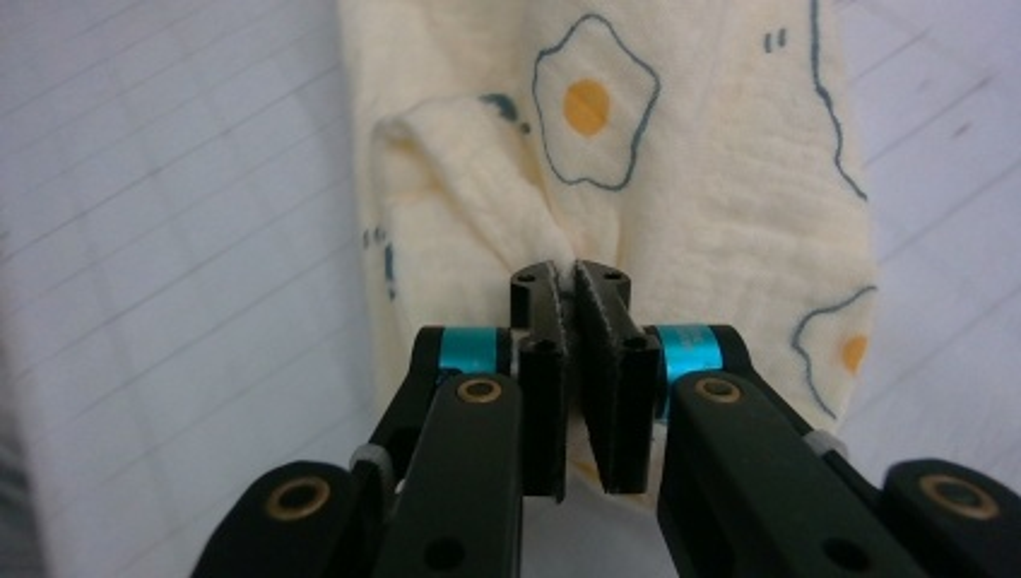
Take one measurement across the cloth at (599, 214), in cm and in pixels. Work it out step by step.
Physical size ≈ 11.4 cm
Endpoints: (362, 214), (865, 214)
Size in the image = 865 - 362 = 503 px
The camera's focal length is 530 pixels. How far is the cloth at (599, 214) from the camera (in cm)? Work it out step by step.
Distance from the camera = focal length × physical size / size in the image = 530 × 11.4 / 503 = 12.0 cm
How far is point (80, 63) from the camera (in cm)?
18.0
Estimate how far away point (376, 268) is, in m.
0.116
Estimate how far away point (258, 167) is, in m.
0.150
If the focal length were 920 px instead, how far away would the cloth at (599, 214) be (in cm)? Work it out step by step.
Distance from the camera = focal length × physical size / size in the image = 920 × 11.4 / 503 = 20.9 cm
